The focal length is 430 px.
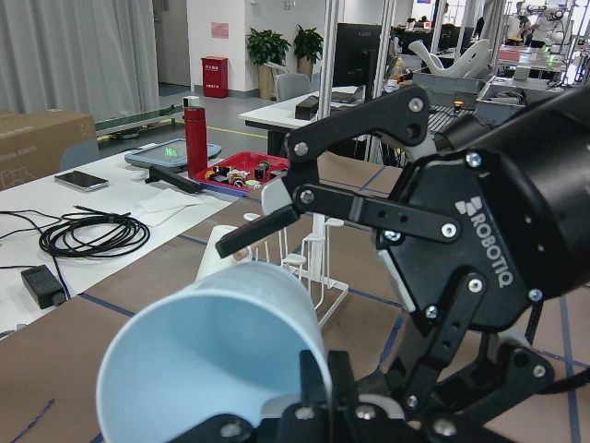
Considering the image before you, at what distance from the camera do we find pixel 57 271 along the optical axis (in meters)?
0.870

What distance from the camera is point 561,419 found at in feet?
1.732

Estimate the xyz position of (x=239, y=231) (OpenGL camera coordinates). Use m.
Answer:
(-0.026, -0.003, -0.188)

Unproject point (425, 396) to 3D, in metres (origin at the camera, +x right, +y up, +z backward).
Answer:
(0.054, -0.073, -0.181)

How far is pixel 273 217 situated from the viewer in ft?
0.599

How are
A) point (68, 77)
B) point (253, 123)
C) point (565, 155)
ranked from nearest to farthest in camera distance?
point (565, 155) → point (253, 123) → point (68, 77)

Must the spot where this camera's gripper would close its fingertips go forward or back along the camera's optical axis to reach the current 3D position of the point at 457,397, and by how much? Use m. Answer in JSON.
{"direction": "forward", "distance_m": 0.027}

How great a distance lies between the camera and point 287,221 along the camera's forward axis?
18.3 cm

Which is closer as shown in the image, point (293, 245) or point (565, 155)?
point (565, 155)

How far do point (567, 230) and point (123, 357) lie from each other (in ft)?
0.551

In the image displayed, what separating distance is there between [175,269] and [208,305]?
60.1cm

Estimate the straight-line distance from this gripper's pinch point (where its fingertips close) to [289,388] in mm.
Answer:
37

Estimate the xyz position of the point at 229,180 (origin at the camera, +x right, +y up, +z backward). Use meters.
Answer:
(-0.206, 0.130, -1.294)

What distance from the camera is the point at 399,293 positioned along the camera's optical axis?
7.16 inches

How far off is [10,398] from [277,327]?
0.475 metres

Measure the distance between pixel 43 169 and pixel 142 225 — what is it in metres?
2.149

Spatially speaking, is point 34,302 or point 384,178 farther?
point 384,178

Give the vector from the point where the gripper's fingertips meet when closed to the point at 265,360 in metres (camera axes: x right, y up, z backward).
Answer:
(-0.028, -0.008, -0.045)

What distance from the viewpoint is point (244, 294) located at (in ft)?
0.465

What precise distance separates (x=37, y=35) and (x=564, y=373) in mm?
3986

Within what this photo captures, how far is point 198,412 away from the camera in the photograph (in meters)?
0.182

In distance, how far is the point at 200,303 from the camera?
20.1 centimetres

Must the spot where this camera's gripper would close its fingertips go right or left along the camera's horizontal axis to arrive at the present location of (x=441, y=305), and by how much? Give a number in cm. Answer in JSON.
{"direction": "right", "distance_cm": 4.7}

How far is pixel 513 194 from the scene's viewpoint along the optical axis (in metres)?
0.160

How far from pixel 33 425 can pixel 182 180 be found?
0.878 meters

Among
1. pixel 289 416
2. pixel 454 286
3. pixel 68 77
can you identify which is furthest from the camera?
pixel 68 77

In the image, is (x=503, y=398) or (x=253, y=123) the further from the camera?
(x=253, y=123)
